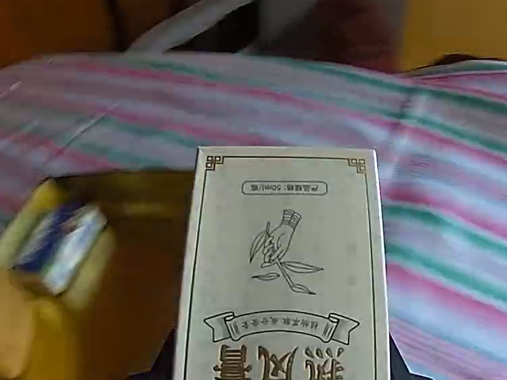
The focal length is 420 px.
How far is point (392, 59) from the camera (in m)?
0.84
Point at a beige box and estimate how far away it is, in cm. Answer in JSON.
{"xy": [281, 330], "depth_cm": 9.6}
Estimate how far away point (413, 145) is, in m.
0.40
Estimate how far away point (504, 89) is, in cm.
41.4
